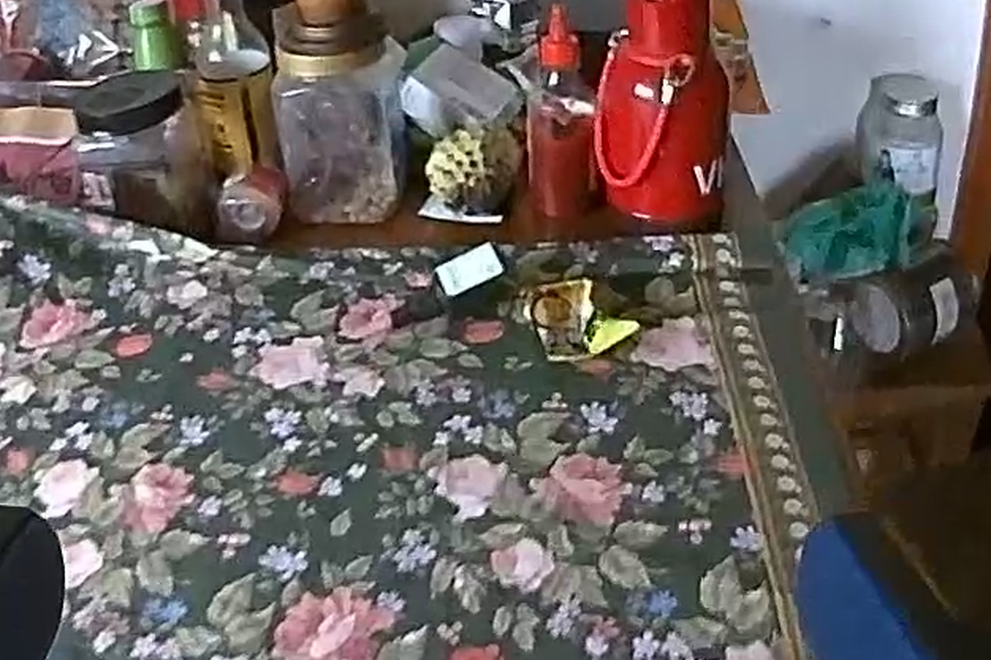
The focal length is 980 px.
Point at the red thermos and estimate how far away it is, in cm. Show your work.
Position in the image: (662, 122)
Endpoints: (597, 94), (728, 106)
Size in the image = √((728 - 597)² + (106 - 94)²) = 132 px
Real size ≈ 9.7 cm
Distance from the camera = focal length × real size / size in the image = 980 × 9.7 / 132 = 72.0 cm
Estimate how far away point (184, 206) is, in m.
0.77
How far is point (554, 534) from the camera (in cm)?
50.0
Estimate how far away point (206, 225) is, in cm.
77.9
